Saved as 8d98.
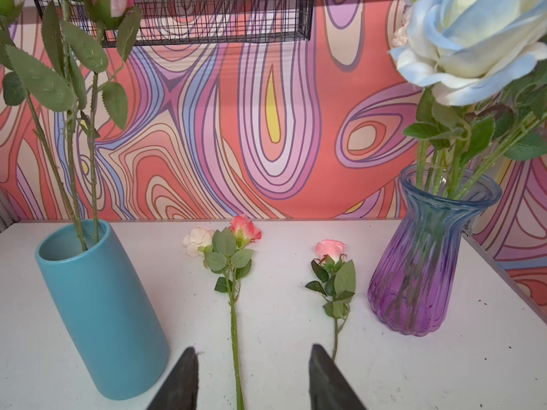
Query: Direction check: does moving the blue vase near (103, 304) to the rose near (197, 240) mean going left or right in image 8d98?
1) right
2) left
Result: 1
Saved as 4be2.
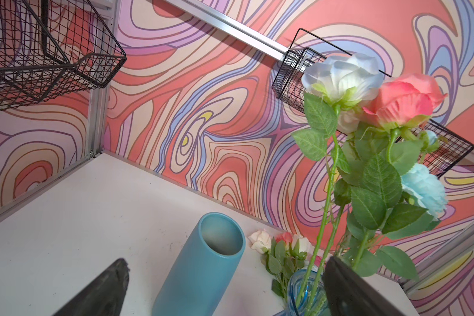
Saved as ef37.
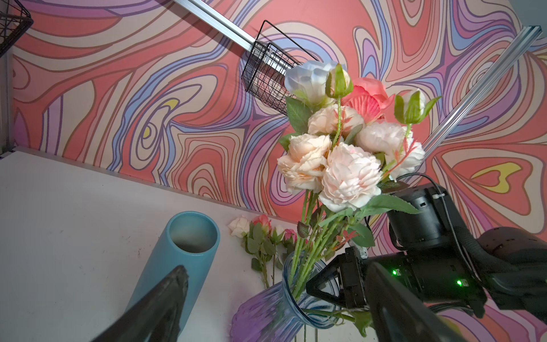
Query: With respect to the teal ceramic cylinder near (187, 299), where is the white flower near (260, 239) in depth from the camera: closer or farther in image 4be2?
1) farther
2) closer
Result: 1
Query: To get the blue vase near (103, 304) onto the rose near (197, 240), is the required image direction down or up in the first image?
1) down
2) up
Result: 2
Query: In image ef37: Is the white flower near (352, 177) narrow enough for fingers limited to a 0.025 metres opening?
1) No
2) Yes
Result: 1
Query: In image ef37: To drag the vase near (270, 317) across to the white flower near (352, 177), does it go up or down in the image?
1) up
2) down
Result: 1
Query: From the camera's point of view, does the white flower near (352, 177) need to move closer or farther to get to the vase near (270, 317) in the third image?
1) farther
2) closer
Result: 1
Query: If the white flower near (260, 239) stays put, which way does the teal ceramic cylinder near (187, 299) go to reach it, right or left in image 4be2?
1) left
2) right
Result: 2
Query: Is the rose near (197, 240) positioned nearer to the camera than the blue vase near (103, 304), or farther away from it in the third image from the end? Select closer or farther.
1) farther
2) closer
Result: 1
